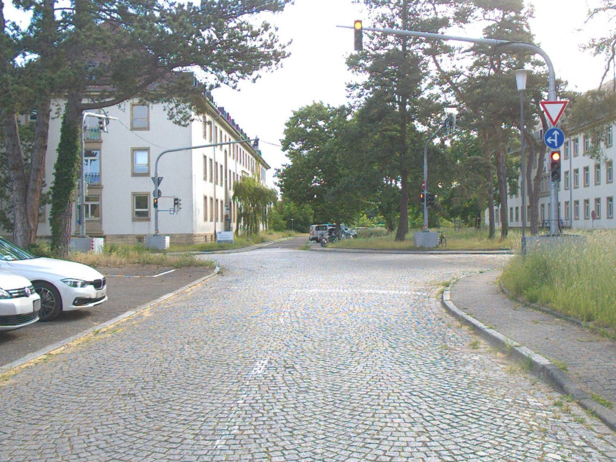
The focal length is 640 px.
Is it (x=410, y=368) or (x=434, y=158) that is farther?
(x=434, y=158)

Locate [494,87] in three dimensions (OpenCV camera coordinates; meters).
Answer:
(10.59, -7.74, 36.11)

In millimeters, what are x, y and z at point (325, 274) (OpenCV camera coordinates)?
(561, 1341, 20758)

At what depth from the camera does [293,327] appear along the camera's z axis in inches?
398

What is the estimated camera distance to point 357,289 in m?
16.1

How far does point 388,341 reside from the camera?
8.78 m

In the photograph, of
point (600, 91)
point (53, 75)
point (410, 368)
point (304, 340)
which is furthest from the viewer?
point (53, 75)

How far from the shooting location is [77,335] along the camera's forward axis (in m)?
10.2

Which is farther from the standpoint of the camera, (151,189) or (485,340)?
(151,189)

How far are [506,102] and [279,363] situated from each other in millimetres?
32356

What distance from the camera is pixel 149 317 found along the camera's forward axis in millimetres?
12348

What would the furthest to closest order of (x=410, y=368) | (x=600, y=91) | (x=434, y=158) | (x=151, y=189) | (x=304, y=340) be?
(x=151, y=189), (x=434, y=158), (x=600, y=91), (x=304, y=340), (x=410, y=368)

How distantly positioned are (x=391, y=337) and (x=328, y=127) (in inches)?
2114

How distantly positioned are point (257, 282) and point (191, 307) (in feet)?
17.8

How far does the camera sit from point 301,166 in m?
58.8

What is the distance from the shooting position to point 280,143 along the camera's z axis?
6168 centimetres

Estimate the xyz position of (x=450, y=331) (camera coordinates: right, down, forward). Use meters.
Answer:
(2.18, 1.46, 9.77)

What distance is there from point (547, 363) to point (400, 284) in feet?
35.7

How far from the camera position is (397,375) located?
6864 millimetres

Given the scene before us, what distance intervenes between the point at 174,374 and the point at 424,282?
1226 centimetres

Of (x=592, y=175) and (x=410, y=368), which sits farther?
(x=592, y=175)

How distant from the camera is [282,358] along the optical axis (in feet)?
25.4

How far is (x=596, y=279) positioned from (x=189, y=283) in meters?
12.0
